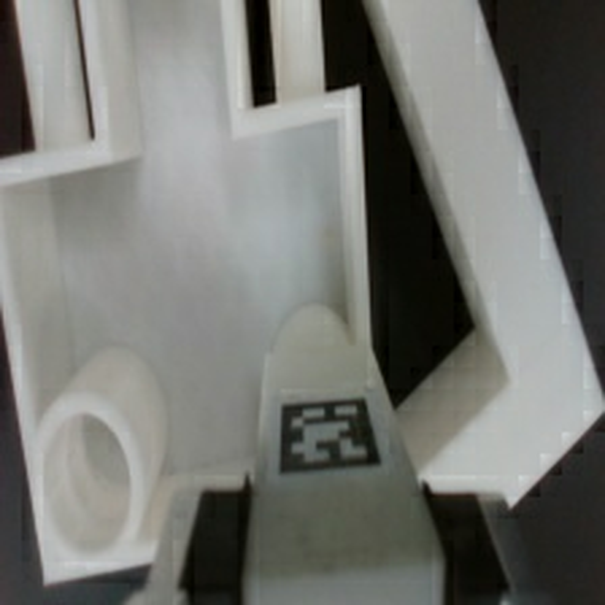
the depth at the spot at (533, 98) (metres)? Just the number.
0.139
So how far away from us is the spot at (474, 409) in this picture (metres)? Just the number.
0.126
Camera distance of the spot at (546, 482) (metres)? Just the number.
0.156
Compute the depth of the spot at (106, 506) in camera coordinates. Report lengths in metres. Just the number.
0.137
The spot at (174, 422): more than 0.08 m from the lens or not?
Yes
How far away does the spot at (144, 222) sit from the point where this was shot (metres)? Just the number.
0.145
Let me know whether the spot at (106, 428) is farther from the camera than 0.3 m.
No
dist the spot at (174, 422) to the spot at (474, 409) (metres)? Just the number.
0.096
